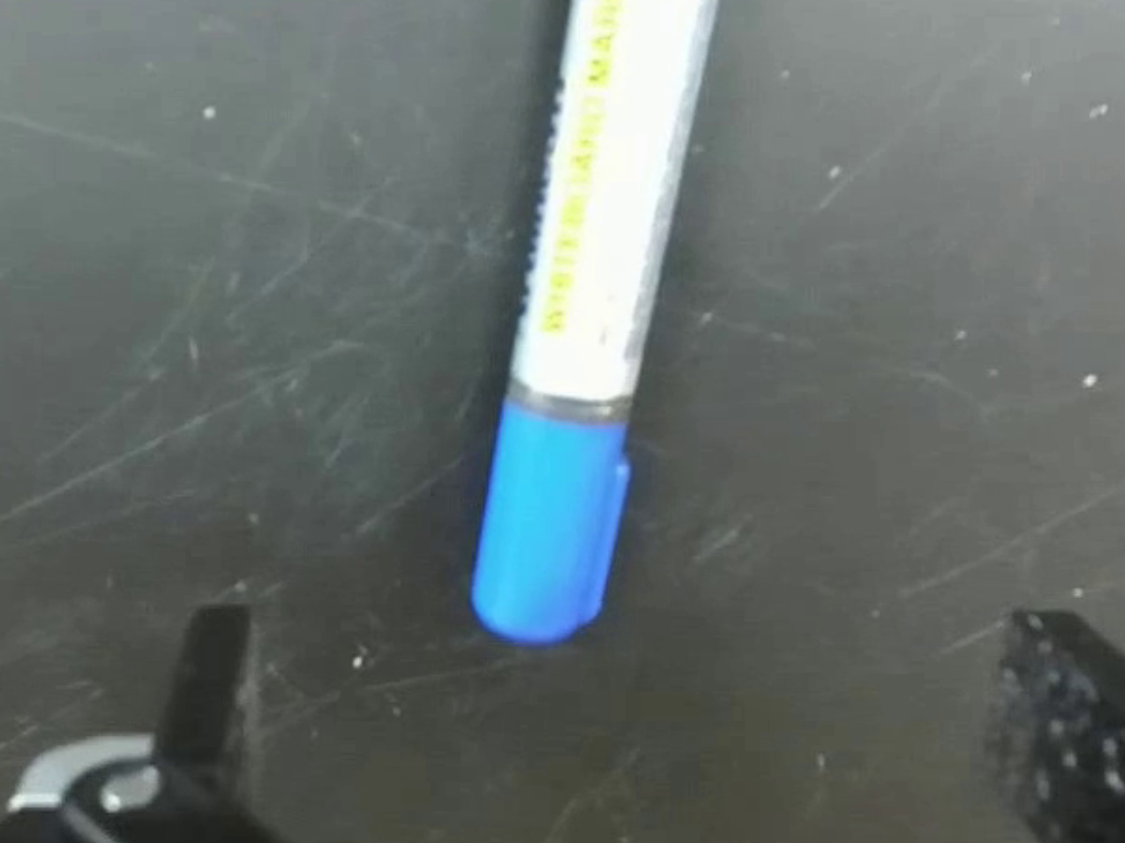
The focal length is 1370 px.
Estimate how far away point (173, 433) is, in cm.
21.0
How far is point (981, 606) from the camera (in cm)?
22.5
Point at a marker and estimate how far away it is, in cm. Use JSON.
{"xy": [590, 381], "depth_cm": 18.7}
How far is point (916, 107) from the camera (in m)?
0.195
